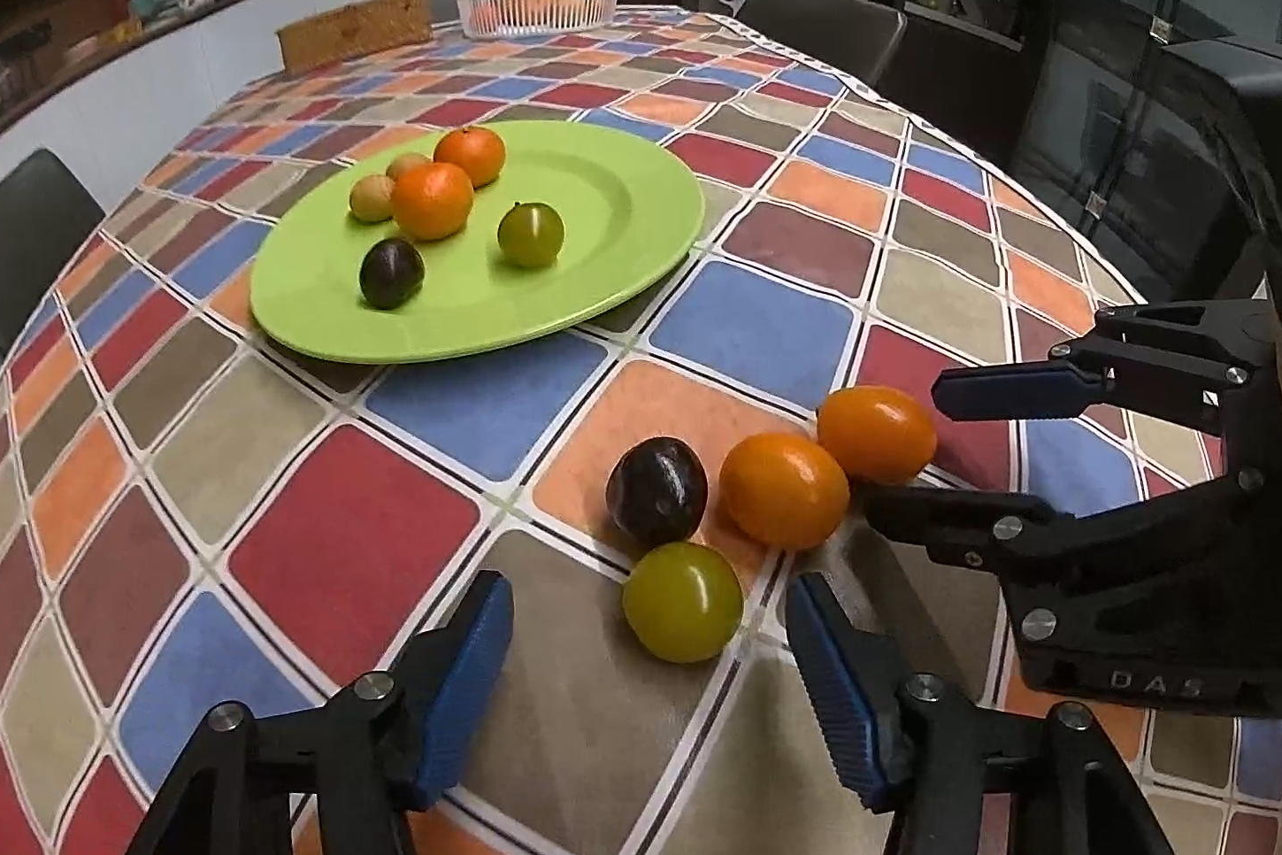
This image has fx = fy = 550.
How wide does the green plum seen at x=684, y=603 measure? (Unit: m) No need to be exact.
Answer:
About 0.03 meters.
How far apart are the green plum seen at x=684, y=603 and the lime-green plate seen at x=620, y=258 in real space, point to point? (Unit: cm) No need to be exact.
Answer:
About 14 centimeters.
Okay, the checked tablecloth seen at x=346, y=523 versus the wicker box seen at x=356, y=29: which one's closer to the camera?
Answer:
The checked tablecloth.
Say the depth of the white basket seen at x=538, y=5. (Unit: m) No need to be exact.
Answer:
About 0.57 meters.
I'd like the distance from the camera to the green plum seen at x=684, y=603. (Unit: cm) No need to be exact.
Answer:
About 12 centimeters.
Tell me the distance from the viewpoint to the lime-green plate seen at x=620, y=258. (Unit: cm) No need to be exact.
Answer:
About 21 centimeters.
